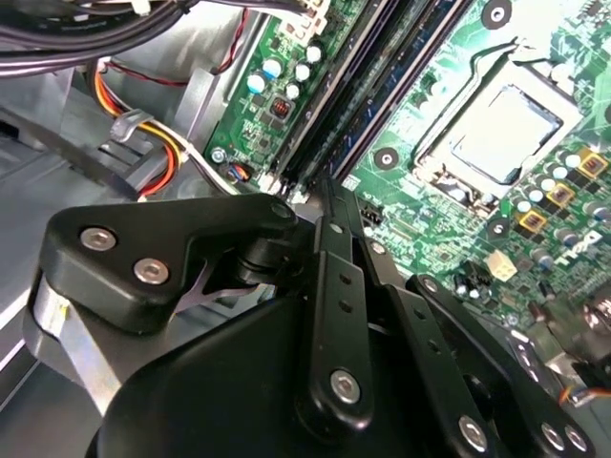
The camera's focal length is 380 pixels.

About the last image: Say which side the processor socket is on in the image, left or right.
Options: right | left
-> right
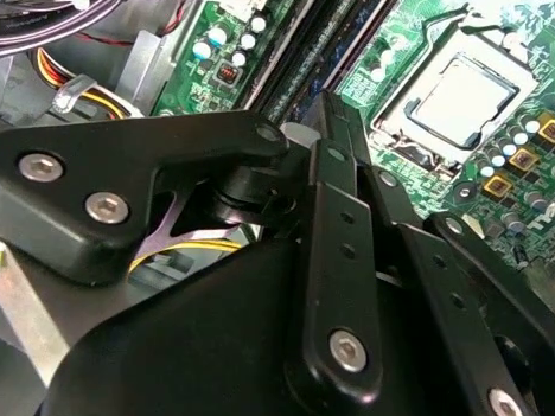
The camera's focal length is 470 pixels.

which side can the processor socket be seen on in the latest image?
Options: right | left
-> right
